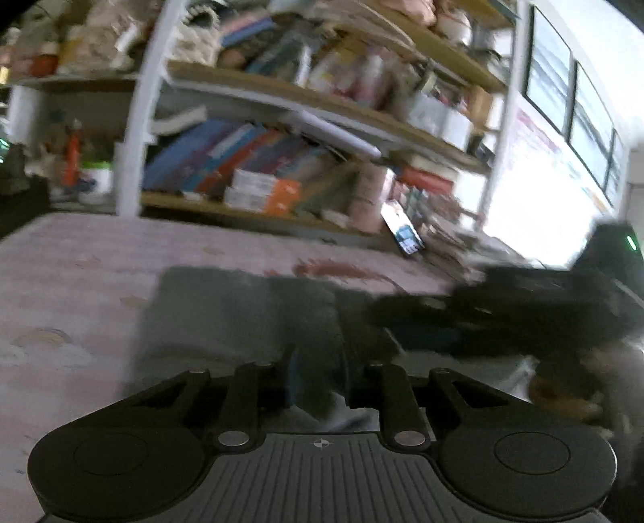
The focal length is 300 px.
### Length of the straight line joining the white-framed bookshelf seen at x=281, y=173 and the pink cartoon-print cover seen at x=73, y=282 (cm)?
The distance of the white-framed bookshelf seen at x=281, y=173 from the pink cartoon-print cover seen at x=73, y=282 is about 52.6 centimetres.

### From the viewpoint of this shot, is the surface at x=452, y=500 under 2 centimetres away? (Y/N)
N

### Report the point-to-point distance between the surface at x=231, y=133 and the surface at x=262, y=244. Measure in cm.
Going straight from the surface at x=231, y=133 to the surface at x=262, y=244 covers 27.8 centimetres.

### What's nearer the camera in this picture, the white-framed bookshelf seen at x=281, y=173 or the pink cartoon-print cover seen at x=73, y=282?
Of the two, the white-framed bookshelf seen at x=281, y=173 and the pink cartoon-print cover seen at x=73, y=282, the one nearest the camera is the pink cartoon-print cover.

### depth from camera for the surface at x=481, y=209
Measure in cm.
The surface at x=481, y=209 lies at roughly 84.3 centimetres from the camera.

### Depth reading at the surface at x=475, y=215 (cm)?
From where the picture was taken, the surface at x=475, y=215 is about 84.6 centimetres away.

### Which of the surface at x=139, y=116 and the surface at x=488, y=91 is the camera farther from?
Of the surface at x=139, y=116 and the surface at x=488, y=91, the one with the larger depth is the surface at x=488, y=91.

